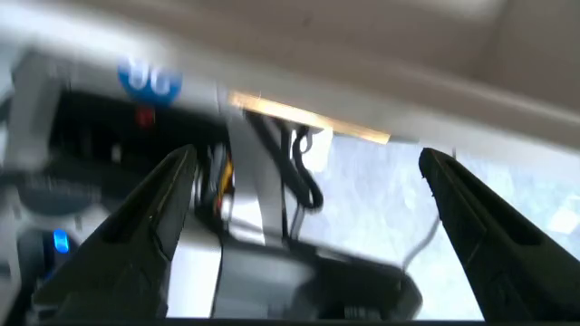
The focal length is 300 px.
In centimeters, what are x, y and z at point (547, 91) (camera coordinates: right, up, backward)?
(18.7, 5.2, -21.4)

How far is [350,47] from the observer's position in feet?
1.01

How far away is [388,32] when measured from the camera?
0.30m

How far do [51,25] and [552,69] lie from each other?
1.064 ft

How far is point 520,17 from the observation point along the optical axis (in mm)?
257

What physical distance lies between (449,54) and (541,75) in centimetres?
9.8

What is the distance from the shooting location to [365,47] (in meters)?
0.31

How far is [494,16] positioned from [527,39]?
5.8 centimetres

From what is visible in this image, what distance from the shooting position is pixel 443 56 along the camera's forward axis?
0.31m

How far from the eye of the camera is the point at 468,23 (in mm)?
295

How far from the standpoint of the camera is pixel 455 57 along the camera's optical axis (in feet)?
1.00

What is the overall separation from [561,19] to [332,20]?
0.18 metres

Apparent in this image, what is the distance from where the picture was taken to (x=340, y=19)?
29.7 cm

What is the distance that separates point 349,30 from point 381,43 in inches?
1.42

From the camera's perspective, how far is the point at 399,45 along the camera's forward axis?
0.31 meters

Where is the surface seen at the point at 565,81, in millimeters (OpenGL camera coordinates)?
(191, 56, -204)

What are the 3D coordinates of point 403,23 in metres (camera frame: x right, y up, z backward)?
(0.115, 0.140, -0.297)

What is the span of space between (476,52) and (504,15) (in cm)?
3.7
